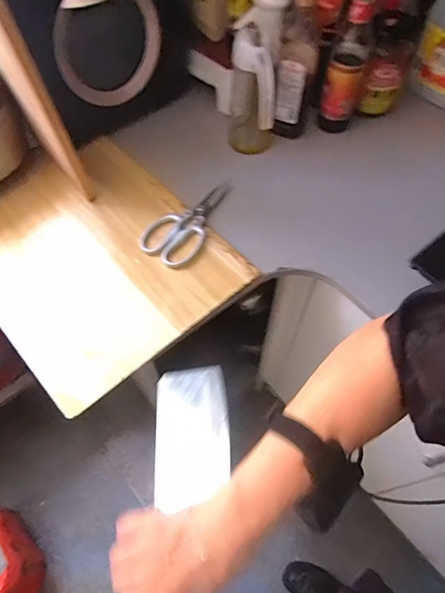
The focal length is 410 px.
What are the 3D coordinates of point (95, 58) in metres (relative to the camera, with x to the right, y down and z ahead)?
(-0.224, -0.414, 0.761)

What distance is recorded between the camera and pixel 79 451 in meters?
1.470

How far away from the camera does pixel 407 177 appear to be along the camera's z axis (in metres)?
0.813

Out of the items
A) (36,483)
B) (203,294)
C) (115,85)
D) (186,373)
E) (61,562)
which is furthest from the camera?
(36,483)

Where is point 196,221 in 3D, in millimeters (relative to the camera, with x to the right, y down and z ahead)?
(-44, -126, 721)

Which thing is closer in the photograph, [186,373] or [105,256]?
[186,373]

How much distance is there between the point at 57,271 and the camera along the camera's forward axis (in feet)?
2.306

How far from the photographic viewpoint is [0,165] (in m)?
0.785

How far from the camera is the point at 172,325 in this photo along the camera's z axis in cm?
64.3

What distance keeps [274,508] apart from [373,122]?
30.89 inches

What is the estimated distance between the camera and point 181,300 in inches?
25.73

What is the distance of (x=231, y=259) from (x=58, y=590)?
1.143 meters

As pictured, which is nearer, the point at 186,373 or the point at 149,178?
the point at 186,373

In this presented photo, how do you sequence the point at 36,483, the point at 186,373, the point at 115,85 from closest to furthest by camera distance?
the point at 186,373
the point at 115,85
the point at 36,483

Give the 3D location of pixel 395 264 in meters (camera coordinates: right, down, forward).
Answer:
(0.324, -0.057, 0.789)

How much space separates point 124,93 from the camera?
83.2 cm

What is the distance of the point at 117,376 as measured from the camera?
596 mm

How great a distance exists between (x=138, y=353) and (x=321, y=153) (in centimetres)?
54.6

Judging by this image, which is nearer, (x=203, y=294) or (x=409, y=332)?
(x=409, y=332)

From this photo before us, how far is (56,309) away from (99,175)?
0.295 m

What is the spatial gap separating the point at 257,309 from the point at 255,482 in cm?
83.2

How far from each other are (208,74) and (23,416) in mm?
1198

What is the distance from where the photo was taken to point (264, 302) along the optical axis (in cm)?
113.6
